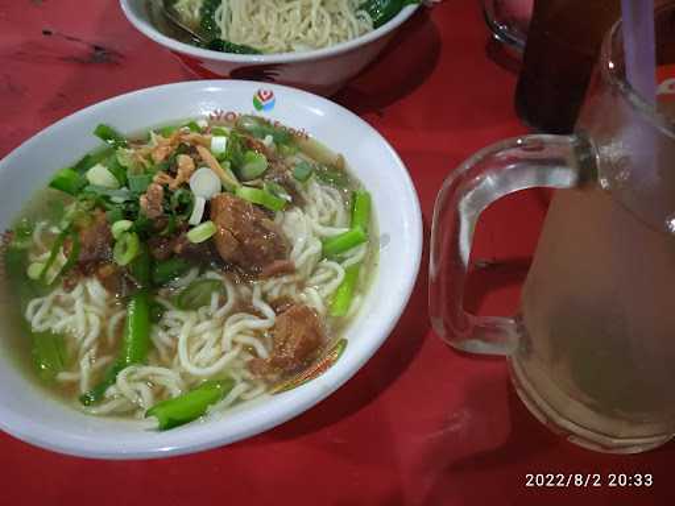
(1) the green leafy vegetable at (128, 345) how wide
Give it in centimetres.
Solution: 1.4 cm.
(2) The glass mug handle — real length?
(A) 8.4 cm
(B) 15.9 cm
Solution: A
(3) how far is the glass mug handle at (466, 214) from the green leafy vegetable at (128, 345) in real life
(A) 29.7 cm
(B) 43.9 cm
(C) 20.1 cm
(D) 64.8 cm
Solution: C
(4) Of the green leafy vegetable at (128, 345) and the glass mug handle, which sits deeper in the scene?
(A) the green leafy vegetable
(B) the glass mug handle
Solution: A
